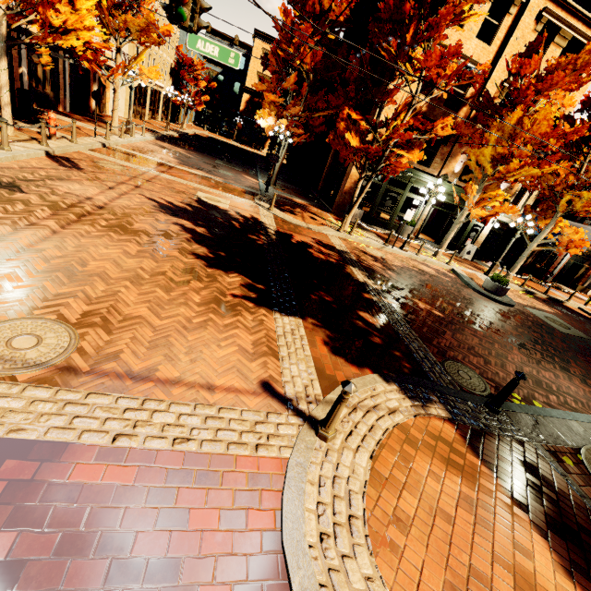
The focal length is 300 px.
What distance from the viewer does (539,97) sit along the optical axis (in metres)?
12.2

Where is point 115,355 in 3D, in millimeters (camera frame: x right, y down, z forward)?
(-2318, 781, 3814)

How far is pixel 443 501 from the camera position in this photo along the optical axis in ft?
11.5

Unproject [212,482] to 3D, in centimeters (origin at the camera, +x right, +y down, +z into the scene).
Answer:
(-81, 182, 288)

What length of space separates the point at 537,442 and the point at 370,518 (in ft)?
12.3

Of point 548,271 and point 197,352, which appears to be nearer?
point 197,352

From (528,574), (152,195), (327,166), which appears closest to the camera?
(528,574)

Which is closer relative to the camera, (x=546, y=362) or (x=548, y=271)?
(x=546, y=362)

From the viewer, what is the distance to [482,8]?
14.2 meters

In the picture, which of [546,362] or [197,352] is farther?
[546,362]

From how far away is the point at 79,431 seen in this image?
2.88 meters

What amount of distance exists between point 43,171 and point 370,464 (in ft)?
37.0

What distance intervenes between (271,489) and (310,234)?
35.0 ft

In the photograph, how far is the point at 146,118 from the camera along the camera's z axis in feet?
99.9

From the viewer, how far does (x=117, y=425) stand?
3.05 m

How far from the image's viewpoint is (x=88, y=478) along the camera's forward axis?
2576 mm

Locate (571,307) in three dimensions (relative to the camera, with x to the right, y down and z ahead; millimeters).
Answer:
(17038, 714, 18266)

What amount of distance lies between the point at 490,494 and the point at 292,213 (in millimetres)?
13190

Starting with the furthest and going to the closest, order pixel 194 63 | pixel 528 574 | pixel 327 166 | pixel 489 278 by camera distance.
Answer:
pixel 194 63
pixel 327 166
pixel 489 278
pixel 528 574

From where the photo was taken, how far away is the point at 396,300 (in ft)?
29.6

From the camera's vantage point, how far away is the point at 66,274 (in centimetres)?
491

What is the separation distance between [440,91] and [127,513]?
15.9m

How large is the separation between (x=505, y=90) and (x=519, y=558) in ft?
68.6
